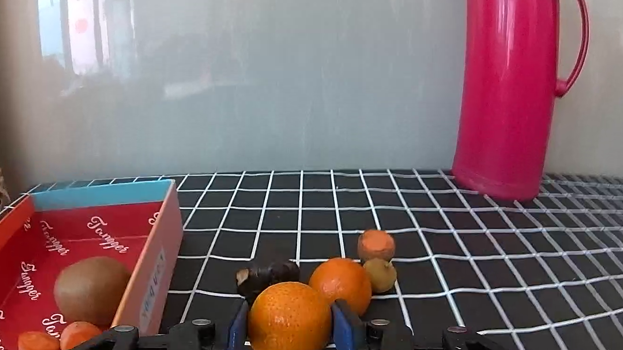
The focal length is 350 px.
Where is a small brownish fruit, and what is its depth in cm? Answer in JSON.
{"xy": [380, 275], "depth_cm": 24.5}
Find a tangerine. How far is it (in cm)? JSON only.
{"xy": [289, 330], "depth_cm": 13.0}
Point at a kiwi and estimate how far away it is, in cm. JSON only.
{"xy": [91, 290], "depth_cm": 20.0}
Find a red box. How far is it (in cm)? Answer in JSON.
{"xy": [55, 236], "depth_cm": 31.5}
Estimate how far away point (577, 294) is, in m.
0.228
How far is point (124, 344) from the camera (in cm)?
8.3
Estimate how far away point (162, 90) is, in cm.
45.8
